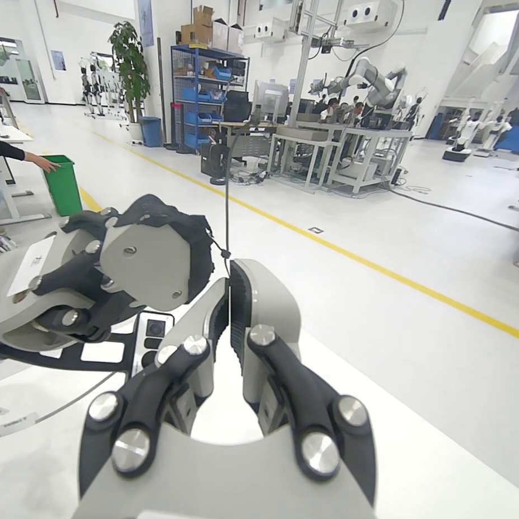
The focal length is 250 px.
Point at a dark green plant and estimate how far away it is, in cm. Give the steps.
Location: (125, 42)
Edges: (119, 74), (146, 67)
Span in pixels = sqrt((146 - 119)^2 + (74 - 67)^2) = 28 px
Real span ≈ 51.1 cm
Depth = focal length * real span / span in pixels = 250 * 51.1 / 28 = 456.2 cm
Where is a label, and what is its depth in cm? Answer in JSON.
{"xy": [36, 254], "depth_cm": 13.8}
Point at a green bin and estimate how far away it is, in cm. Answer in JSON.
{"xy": [61, 180], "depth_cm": 207.0}
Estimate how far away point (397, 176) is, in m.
4.037
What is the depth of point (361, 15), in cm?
386.2
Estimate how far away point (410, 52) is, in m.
4.650
